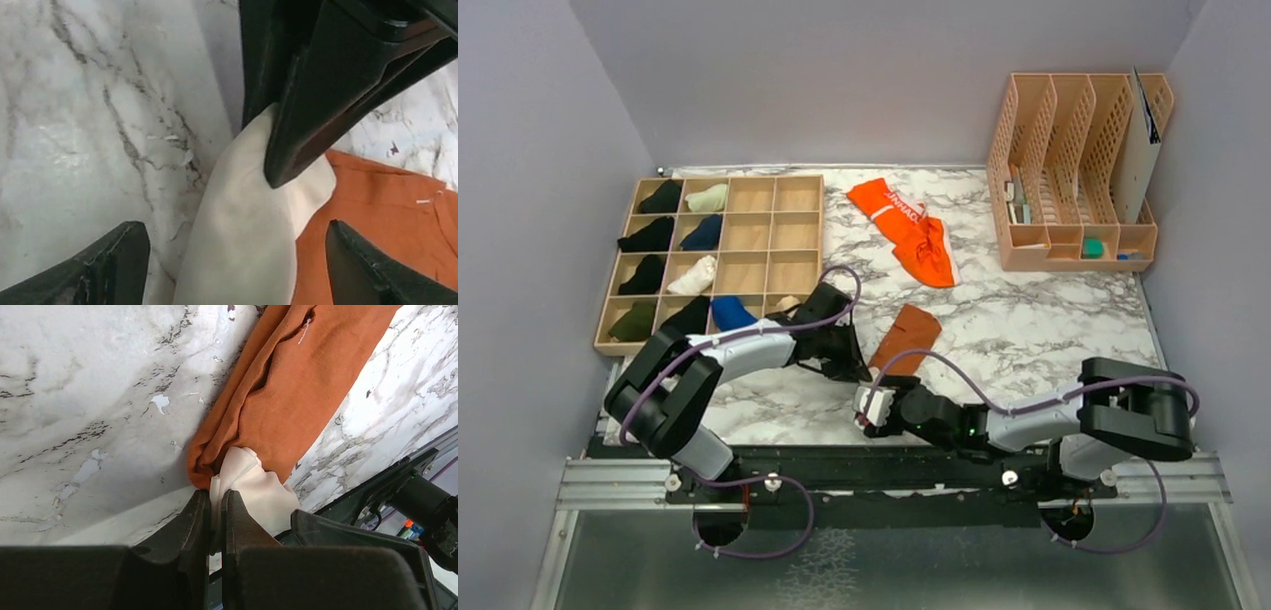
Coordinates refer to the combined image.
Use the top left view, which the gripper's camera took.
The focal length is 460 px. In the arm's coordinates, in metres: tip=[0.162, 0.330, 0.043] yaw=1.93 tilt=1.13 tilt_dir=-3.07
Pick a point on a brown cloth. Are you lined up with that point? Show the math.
Brown cloth: pixel (416, 251)
Spot straight below the gripper: (232, 233)
Gap right in the picture: about 0.111 m
Gap up in the picture: about -0.006 m
Picture right, in the arm's axes = (cos(yaw), sin(yaw)) = (cos(1.93), sin(1.93)) = (-0.352, 0.936)
Picture up, in the arm's axes = (-sin(yaw), cos(yaw)) = (-0.936, -0.352)
Move = gap right * picture right + gap up * picture up = 0.111 * (-0.352, 0.936) + (-0.006) * (-0.936, -0.352) = (-0.033, 0.106) m
New position = tip + move = (0.162, 0.330) + (-0.033, 0.106) = (0.129, 0.436) m
Length of the move = sqrt((-0.033)^2 + 0.106^2) = 0.111 m
Lined up (within 0.02 m)? 0.111 >= 0.02, so no
